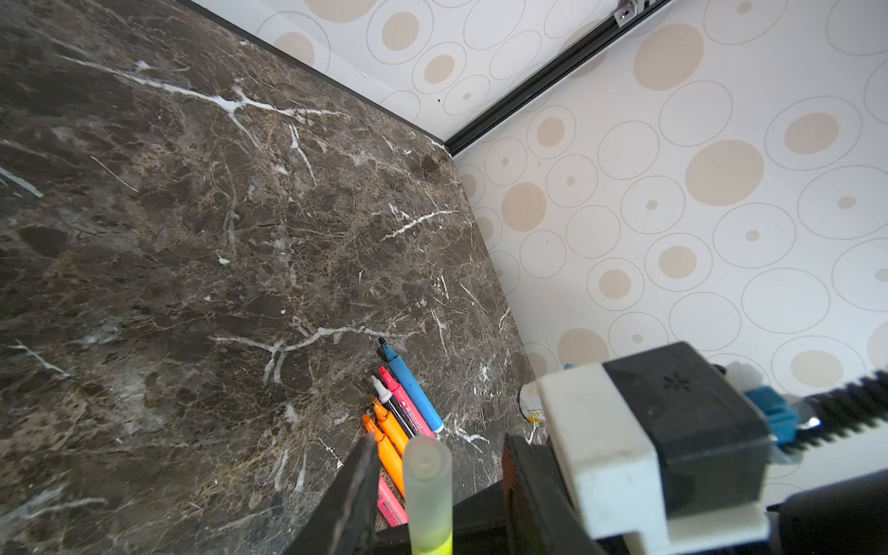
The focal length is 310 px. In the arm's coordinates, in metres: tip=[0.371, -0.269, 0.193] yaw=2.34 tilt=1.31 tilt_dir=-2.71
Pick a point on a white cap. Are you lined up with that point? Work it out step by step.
White cap: at (384, 394)
Going straight down, the gripper lands at: (440, 453)
Error right in the image ~ 0.122 m (as if seen from straight overhead; perspective puts the point's pixel left of the landing spot)
Error up in the image ~ 0.089 m
Image right, in the arm's axes = (cos(yaw), sin(yaw)) = (cos(2.34), sin(2.34)) = (-0.696, 0.718)
Image up, in the arm's axes = (-sin(yaw), cos(yaw)) = (-0.718, -0.696)
Move = error right * image right + error up * image up = 0.122 * (-0.696, 0.718) + 0.089 * (-0.718, -0.696) = (-0.149, 0.026) m
Target = tip + move = (0.371, -0.269) + (-0.149, 0.026) = (0.222, -0.243) m
Length of the move = sqrt((-0.149)**2 + 0.026**2) = 0.151 m
Lined up (within 0.02 m)? 0.151 >= 0.02, so no
